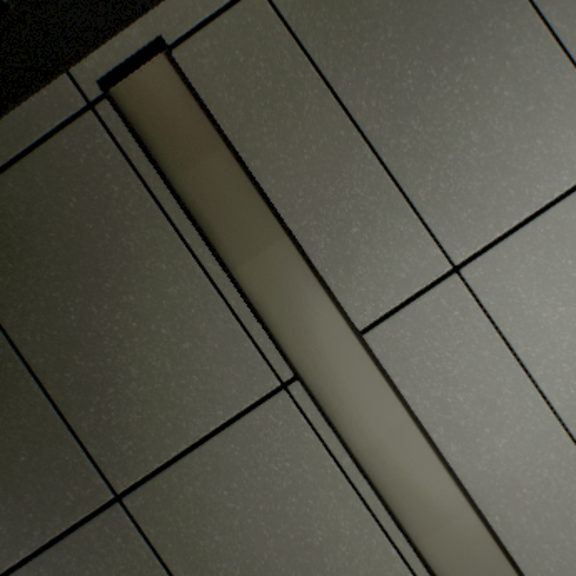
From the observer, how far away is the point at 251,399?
50.1 inches

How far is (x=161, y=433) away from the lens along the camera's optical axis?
1292mm

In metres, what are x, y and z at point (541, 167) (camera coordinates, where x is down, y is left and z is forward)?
(-0.28, -0.59, 1.23)

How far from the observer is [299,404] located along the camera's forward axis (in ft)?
4.14

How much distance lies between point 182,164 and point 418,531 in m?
1.00

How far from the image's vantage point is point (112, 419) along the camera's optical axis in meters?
1.30

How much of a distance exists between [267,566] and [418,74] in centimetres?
122

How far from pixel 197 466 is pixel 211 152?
29.2 inches

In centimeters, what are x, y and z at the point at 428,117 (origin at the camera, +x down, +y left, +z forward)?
(-39, -33, 126)

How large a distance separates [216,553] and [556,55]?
142 cm

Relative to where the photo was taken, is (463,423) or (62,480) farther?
(62,480)

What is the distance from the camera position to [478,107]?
1245 millimetres

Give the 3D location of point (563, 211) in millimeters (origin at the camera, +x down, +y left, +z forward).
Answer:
(-176, -641, 1218)

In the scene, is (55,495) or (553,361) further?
(55,495)

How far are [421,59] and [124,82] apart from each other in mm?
690

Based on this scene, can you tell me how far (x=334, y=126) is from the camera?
1276 millimetres

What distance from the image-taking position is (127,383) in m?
1.30

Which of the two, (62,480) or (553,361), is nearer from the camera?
(553,361)

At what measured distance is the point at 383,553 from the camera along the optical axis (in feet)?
4.04

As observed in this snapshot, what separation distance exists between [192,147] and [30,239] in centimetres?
46

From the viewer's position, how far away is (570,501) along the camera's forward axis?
119 cm
